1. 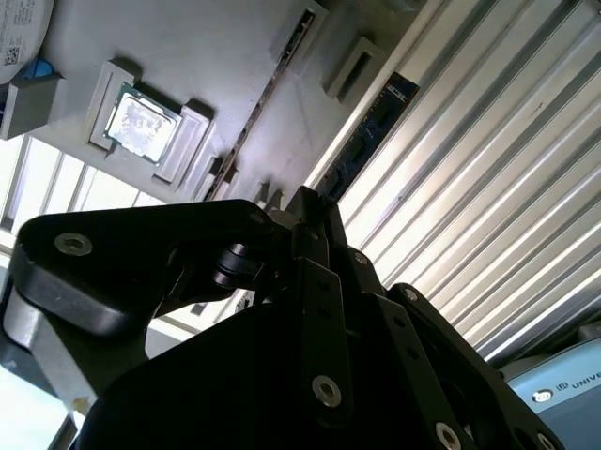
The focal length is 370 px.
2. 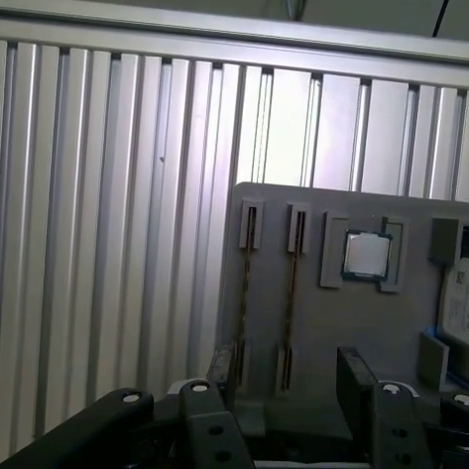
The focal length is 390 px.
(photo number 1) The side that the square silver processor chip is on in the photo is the left.
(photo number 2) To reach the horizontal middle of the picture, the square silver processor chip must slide left.
